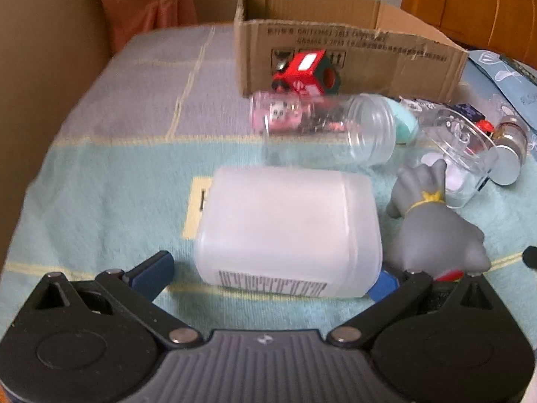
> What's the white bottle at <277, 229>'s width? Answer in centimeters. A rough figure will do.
About 8cm, judging by the image.
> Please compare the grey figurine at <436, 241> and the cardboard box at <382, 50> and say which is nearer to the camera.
The grey figurine, it seems.
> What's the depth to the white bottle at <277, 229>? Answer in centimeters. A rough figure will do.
Somewhere near 12cm.
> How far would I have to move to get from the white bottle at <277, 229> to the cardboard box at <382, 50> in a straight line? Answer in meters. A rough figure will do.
0.21m or so.
